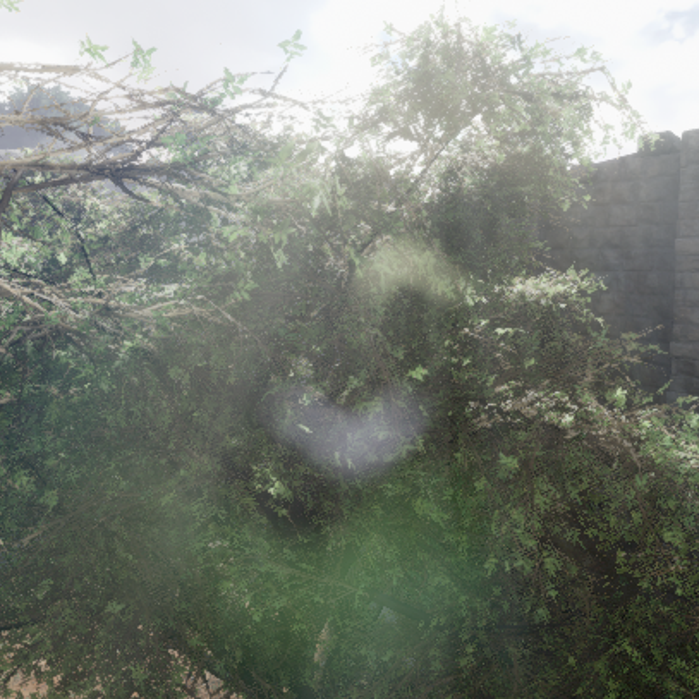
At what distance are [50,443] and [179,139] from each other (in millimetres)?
2295

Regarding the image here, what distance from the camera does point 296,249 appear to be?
3.42 meters

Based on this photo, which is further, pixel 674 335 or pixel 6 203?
pixel 674 335

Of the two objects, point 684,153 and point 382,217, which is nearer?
point 382,217

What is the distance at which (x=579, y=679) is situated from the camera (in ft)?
14.8

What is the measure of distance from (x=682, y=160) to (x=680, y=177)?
323 millimetres

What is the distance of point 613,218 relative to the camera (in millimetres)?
11451

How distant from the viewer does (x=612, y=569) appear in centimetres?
1175

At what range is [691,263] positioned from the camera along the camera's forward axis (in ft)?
33.0

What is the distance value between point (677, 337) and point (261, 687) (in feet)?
30.5

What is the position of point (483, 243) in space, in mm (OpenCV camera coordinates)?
(1293, -1028, 5189)

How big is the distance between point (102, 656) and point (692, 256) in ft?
35.9

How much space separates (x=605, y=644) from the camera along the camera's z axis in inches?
187

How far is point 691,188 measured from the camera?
32.8 ft

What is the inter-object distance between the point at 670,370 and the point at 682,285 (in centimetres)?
165

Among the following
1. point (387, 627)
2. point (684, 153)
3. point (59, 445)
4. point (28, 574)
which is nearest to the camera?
point (59, 445)

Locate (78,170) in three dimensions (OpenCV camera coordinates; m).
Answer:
(-0.98, -0.65, 2.06)

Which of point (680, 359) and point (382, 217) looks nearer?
point (382, 217)

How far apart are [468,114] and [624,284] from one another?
909 cm

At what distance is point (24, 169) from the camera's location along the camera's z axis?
2078mm

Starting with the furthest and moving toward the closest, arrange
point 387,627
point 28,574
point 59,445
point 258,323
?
point 387,627, point 28,574, point 59,445, point 258,323

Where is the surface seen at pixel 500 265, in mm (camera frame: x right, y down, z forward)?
(1474, -823, 5240)

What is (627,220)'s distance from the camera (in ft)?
36.9
